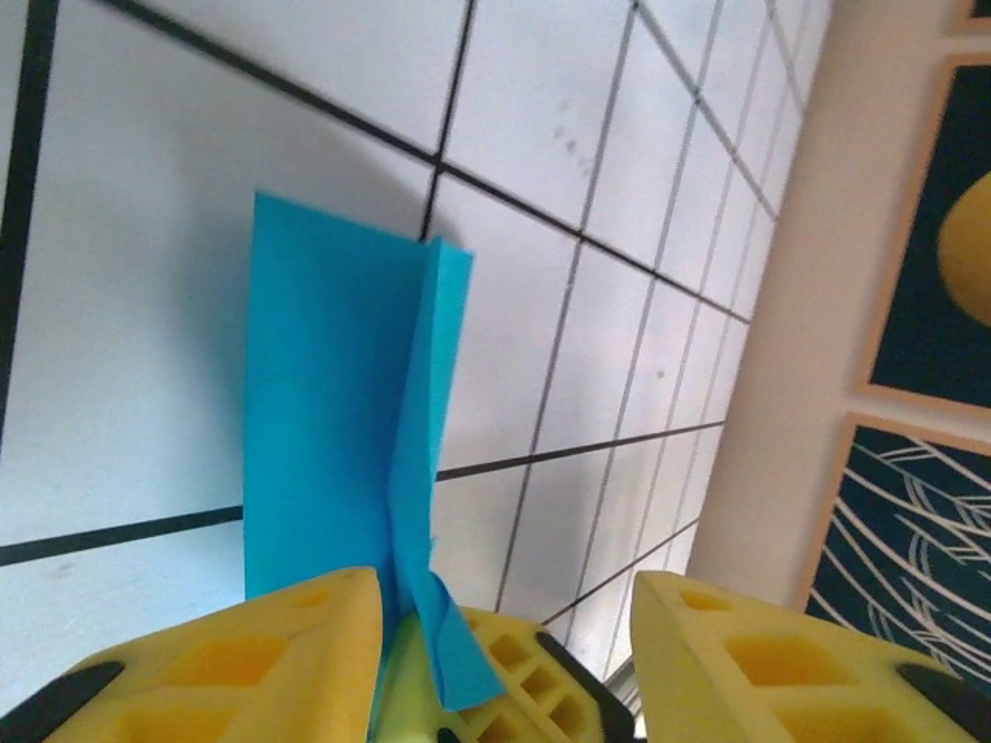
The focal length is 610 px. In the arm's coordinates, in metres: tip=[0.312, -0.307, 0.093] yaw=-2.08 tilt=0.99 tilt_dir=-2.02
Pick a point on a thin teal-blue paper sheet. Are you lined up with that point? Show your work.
Thin teal-blue paper sheet: at (356, 308)
Going straight down, the gripper lands at: (189, 446)
Error right in the image ≈ 0.043 m
Error up in the image ≈ 0.023 m
Image right, in the arm's axes = (cos(yaw), sin(yaw)) = (cos(-2.08), sin(-2.08)) = (-0.487, -0.873)
Image up, in the arm's axes = (-sin(yaw), cos(yaw)) = (0.873, -0.487)
Move = error right × image right + error up × image up = 0.043 × (-0.487, -0.873) + 0.023 × (0.873, -0.487) = (-0.001, -0.049) m
Goal = tip + move = (0.312, -0.307) + (-0.001, -0.049) = (0.311, -0.356) m
Length of the move = √((-0.001)² + (-0.049)²) = 0.049 m
Lined up (within 0.02 m)? 0.049 ≥ 0.02, so no
